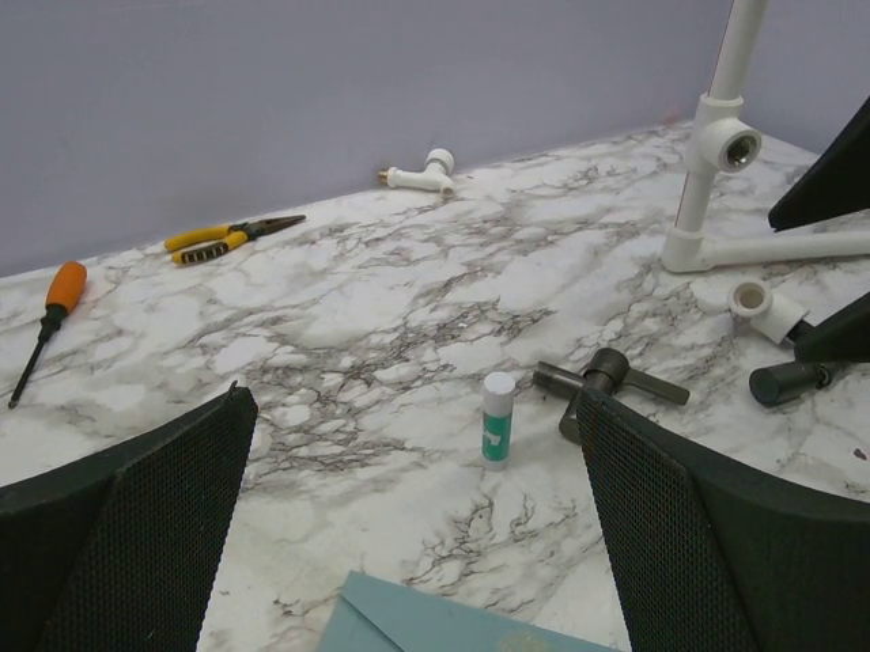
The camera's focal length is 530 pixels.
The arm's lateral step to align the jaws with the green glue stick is 4.4 cm right.
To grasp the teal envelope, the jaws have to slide left.
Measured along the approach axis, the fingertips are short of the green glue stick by 10.7 cm.
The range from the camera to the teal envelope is 30.4 cm.
